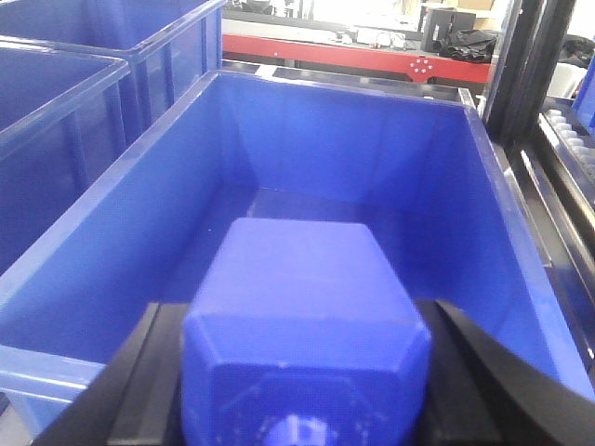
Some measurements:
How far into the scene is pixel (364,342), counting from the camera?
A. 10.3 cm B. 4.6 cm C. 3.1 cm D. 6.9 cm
D.
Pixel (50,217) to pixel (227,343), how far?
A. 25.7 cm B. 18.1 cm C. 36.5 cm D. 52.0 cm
D.
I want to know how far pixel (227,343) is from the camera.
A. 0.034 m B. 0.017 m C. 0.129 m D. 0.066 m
D.
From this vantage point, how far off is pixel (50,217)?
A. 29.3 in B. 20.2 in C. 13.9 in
B.
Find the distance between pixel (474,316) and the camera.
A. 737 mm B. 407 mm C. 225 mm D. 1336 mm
B.
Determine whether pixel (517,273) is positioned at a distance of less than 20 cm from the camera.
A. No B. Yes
A.
